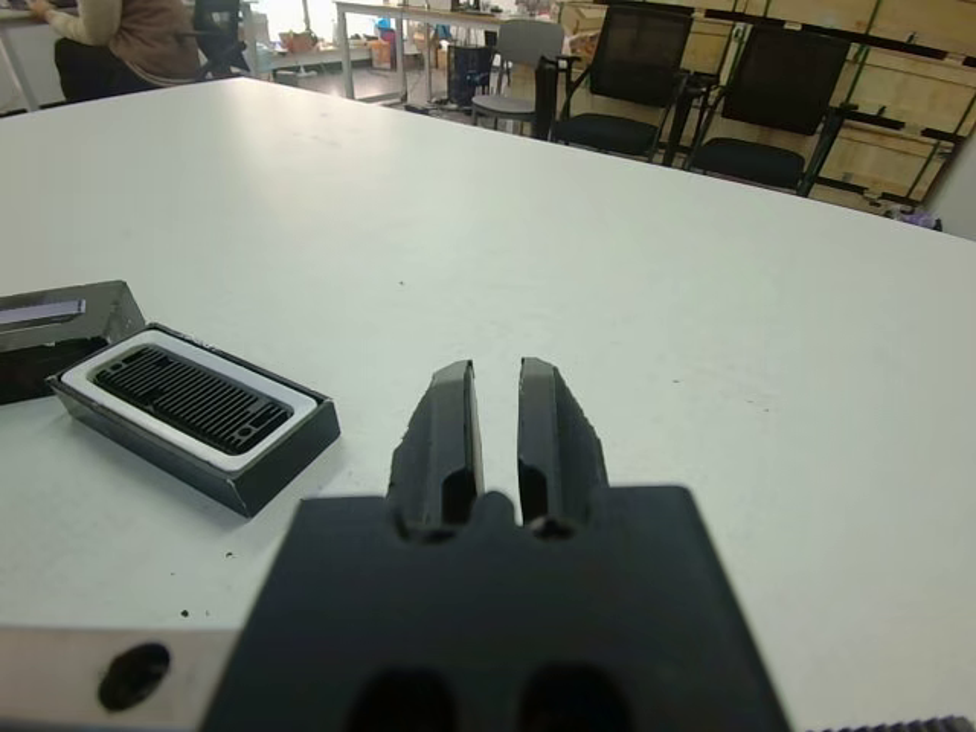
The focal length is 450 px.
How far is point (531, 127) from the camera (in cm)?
244.8
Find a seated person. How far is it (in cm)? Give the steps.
Location: (130, 31)
Opposite edges: (54, 52), (192, 28)
Size in the image = √((192 − 54)² + (52 − 28)²) = 140 px
True size ≈ 54.1 cm
Depth = focal length × true size / size in the image = 450 × 54.1 / 140 = 173.9 cm
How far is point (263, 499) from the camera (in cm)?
16.6
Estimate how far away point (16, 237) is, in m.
0.314
